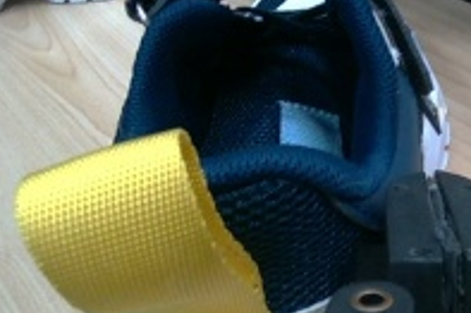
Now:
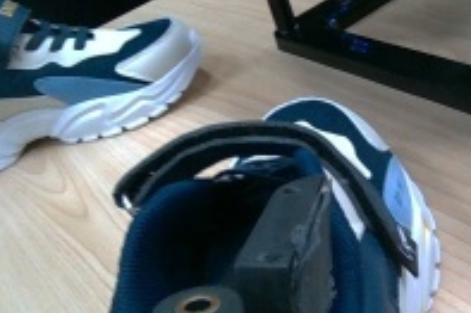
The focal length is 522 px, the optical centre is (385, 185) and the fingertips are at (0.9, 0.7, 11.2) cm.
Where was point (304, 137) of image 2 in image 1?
out of view
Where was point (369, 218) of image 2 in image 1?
[403, 55]
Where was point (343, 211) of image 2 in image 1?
[382, 36]
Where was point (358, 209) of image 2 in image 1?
[390, 45]
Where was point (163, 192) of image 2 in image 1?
[183, 3]
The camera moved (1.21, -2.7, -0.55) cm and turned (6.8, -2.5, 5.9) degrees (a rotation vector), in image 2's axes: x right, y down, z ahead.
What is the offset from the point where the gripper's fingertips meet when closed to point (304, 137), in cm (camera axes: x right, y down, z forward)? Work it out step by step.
Match in image 1: out of view, so can't triangulate
Depth by eye ≈ 14.3 cm
Right of the camera = (x − centre x) × depth ÷ focal length = (304 − 385) × 14.3 ÷ 522 = -2.2 cm
Down from the camera = (y − centre y) × depth ÷ focal length = (137 − 185) × 14.3 ÷ 522 = -1.3 cm
From the fingertips = (right, down, depth) − fingertips = (-2.2, -1.3, 14.3) − (0.9, 0.7, 11.2) = (-3.1, -2.0, 3.1) cm
Would the fingertips close on that exact spot? no
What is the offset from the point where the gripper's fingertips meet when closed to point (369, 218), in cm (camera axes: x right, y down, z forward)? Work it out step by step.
Match in image 1: (403, 55)
Lens distortion: small
With the camera's turn undone = (403, 55) rotated by (-6.8, 2.5, -5.9) degrees = (415, 117)
Disparity in y = 117 − 218 = -101 px
Pixels from centre = 117 − 185 = -68 px
Depth = (focal length × move down − pixels from centre × move ahead) ÷ disparity = (522 × (-2.7) − (-68) × (-0.55)) ÷ (-101) = (-1409.4 − 37.4) ÷ (-101) = -1446.8 ÷ (-101) = 14.3 cm
Right of the camera = (x − centre x) × depth ÷ focal length = (369 − 385) × 14.3 ÷ 522 = -0.4 cm
Down from the camera = (y − centre y) × depth ÷ focal length = (218 − 185) × 14.3 ÷ 522 = 0.9 cm
From the fingertips = (right, down, depth) − fingertips = (-0.4, 0.9, 14.3) − (0.9, 0.7, 11.2) = (-1.3, 0.2, 3.1) cm
Would the fingertips close on that exact spot? no
